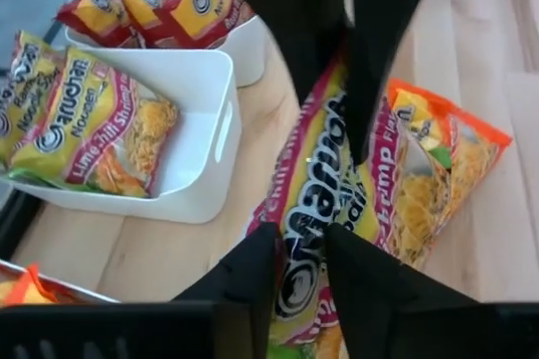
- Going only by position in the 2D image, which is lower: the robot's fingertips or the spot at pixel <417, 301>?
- the spot at pixel <417, 301>
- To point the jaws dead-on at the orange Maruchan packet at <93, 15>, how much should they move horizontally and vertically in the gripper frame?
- left: 182 mm / up: 100 mm
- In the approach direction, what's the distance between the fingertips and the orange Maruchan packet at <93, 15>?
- 251 mm
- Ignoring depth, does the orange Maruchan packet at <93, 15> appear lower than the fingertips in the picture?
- no
